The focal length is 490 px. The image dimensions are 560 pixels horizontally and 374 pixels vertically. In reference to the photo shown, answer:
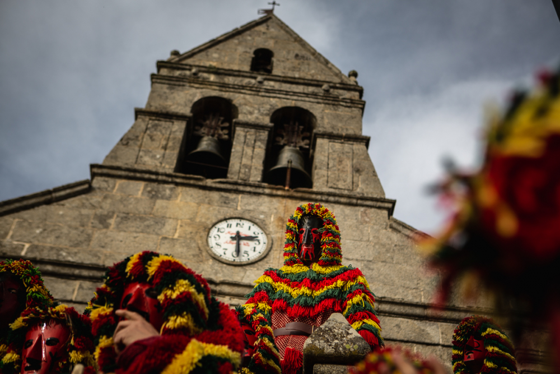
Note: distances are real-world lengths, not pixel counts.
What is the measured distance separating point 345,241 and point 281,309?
11.4 ft

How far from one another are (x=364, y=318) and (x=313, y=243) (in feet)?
3.97

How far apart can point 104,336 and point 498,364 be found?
316cm

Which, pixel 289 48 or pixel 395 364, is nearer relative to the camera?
pixel 395 364

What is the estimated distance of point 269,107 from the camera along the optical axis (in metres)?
10.4

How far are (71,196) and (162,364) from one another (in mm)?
6579

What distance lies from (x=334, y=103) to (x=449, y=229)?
9.55 meters

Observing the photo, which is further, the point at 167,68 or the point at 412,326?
the point at 167,68

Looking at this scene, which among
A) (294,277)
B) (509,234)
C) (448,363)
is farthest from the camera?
(448,363)

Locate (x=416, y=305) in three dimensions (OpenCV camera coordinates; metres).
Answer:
(1.95, 1.70, 6.97)

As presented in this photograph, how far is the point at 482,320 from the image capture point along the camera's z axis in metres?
4.36

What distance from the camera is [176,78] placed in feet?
34.9

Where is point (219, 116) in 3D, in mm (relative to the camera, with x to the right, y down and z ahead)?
(-1305, -1503, 10453)

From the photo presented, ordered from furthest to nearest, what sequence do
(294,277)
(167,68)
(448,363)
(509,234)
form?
(167,68) → (448,363) → (294,277) → (509,234)

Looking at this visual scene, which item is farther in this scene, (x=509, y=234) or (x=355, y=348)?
(x=355, y=348)

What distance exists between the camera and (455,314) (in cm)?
695

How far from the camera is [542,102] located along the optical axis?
1.28 m

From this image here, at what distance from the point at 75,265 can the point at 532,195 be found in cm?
688

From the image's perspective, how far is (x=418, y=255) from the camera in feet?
25.7

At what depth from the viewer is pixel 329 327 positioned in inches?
131

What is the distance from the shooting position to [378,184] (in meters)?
9.02

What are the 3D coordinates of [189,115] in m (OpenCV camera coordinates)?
(-1.83, -1.44, 9.84)

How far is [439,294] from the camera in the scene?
1304 millimetres
